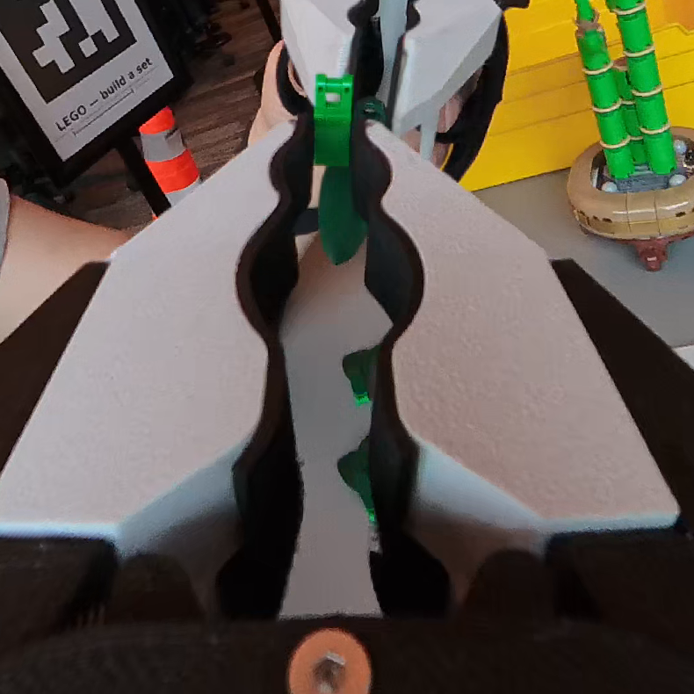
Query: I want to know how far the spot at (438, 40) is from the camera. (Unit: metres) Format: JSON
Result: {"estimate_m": 0.166}
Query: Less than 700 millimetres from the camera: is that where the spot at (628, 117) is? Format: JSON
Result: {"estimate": true}
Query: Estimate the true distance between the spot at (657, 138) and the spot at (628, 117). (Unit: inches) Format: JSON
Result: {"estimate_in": 0.9}
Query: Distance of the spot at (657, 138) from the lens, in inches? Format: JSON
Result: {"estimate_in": 16.0}
